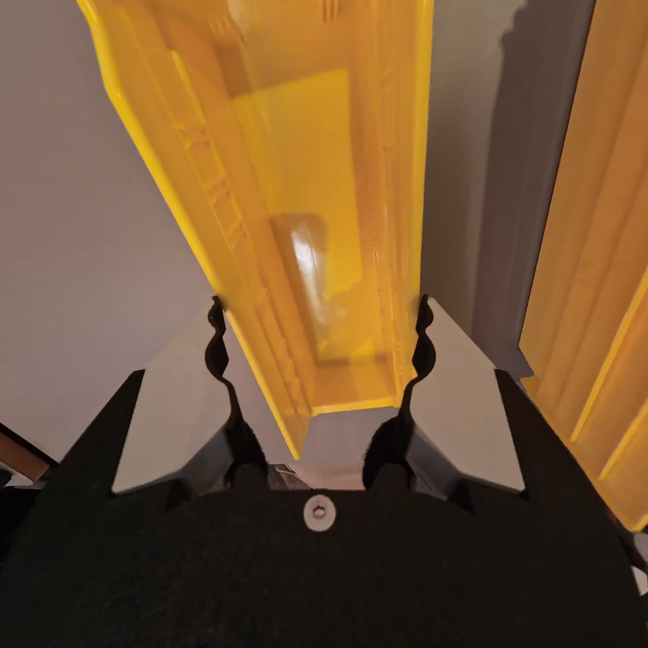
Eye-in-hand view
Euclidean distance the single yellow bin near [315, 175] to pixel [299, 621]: 0.216 metres
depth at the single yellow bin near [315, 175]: 0.196 metres
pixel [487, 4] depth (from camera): 0.148 metres
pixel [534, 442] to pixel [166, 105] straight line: 0.175 metres
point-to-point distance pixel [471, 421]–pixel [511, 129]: 0.203 metres
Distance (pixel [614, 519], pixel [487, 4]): 0.422 metres
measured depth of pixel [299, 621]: 0.038 metres
